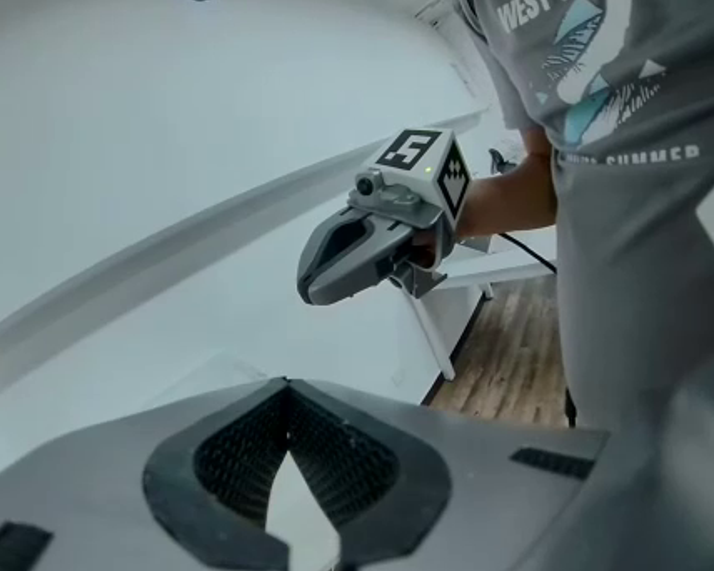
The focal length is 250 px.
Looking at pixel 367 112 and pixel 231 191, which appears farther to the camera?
pixel 367 112

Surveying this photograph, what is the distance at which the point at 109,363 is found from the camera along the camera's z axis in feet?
1.660

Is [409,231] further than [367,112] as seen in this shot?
No

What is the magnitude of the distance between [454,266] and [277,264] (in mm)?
814

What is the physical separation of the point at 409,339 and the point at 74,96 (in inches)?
67.12

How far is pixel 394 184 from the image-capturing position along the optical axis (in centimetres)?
23.1

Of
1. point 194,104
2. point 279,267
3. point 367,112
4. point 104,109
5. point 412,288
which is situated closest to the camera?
point 412,288

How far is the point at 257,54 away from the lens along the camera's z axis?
694 mm

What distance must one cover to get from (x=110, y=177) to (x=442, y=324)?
1704 mm

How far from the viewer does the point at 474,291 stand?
1.932 metres

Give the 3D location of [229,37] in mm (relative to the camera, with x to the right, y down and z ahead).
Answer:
(-433, -957, 604)

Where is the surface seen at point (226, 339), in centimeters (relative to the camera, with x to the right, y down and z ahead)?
(-42.4, 19.3, 76.0)

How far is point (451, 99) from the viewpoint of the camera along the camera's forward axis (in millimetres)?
1980

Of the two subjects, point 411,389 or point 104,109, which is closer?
point 104,109

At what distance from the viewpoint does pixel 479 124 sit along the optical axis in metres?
2.677

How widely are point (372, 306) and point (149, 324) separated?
36.22 inches

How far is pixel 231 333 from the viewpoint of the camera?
2.532 ft

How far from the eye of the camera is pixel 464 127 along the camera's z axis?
2270mm

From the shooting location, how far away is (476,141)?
8.046 feet

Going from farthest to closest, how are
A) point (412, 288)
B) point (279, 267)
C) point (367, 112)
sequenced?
point (367, 112) → point (279, 267) → point (412, 288)

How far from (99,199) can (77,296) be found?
302mm

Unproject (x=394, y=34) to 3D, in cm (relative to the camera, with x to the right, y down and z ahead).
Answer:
(43.6, -194.6, 147.5)

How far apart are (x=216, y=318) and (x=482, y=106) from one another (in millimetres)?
3932
